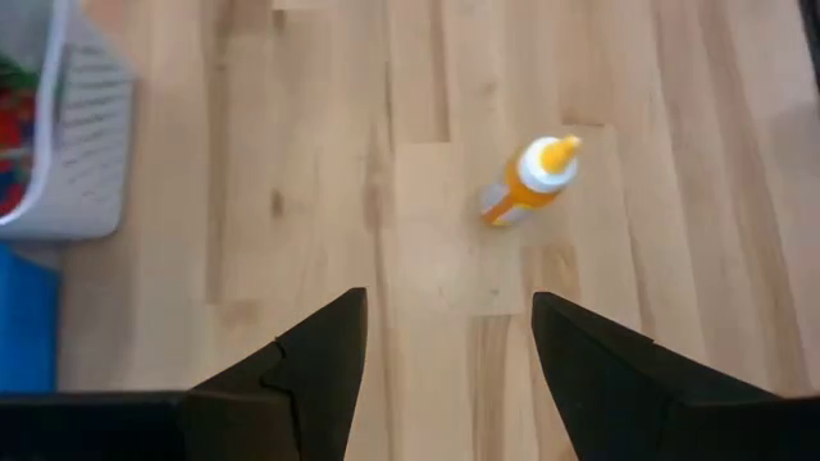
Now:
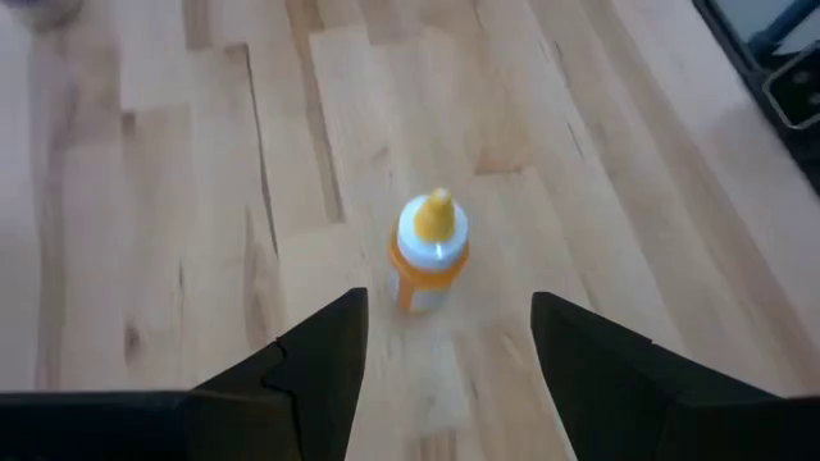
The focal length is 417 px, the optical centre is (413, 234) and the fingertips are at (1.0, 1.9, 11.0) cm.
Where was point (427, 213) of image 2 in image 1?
[559, 151]
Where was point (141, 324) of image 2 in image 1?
[284, 192]
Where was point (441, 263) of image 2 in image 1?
[547, 188]
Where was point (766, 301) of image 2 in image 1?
[773, 283]
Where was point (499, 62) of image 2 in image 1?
[604, 29]
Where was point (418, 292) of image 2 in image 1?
[515, 207]
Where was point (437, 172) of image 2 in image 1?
[530, 114]
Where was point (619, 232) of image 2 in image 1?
[669, 196]
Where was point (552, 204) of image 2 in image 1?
[620, 161]
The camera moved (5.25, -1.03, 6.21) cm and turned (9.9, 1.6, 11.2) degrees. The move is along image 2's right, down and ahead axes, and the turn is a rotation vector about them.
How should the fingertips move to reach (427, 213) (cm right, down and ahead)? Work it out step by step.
In image 1: (559, 151)
Lens distortion: small
With the camera's turn undone = (559, 151) rotated by (-9.9, -1.6, -11.2) degrees = (531, 199)
Shift in x = 531 - 427 = 104 px
Pixels from centre = 531 - 413 = 118 px
Depth = (focal length × move right - pixels from centre × move ahead) / shift = (417 × 5.25 - 118 × 6.21) / 104 = (2189.25 - 732.78) / 104 = 1456.47 / 104 = 14.0 cm
Right of the camera = (x - centre x) × depth / focal length = (427 - 413) × 14.0 / 417 = 0.5 cm
Down from the camera = (y - centre y) × depth / focal length = (213 - 234) × 14.0 / 417 = -0.7 cm
Offset = (right, down, depth) - fingertips = (0.5, -0.7, 14.0) - (1.0, 1.9, 11.0) = (-0.5, -2.6, 3.0) cm
Between the fingers? no
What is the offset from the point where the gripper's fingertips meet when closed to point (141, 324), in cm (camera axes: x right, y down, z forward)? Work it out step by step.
In image 1: (284, 192)
Lens distortion: small
With the camera's turn undone = (284, 192) rotated by (-9.9, -1.6, -11.2) degrees = (272, 291)
Shift in x = 272 - 141 = 131 px
Pixels from centre = 272 - 413 = -141 px
Depth = (focal length × move right - pixels from centre × move ahead) / shift = (417 × 5.25 - (-141) × 6.21) / 131 = (2189.25 - (-875.61)) / 131 = 3064.86 / 131 = 23.4 cm
Right of the camera ≈ -15.5 cm
Down from the camera ≈ 5.1 cm
Offset = (right, down, depth) - fingertips = (-15.5, 5.1, 23.4) - (1.0, 1.9, 11.0) = (-16.5, 3.2, 12.4) cm
Between the fingers? no
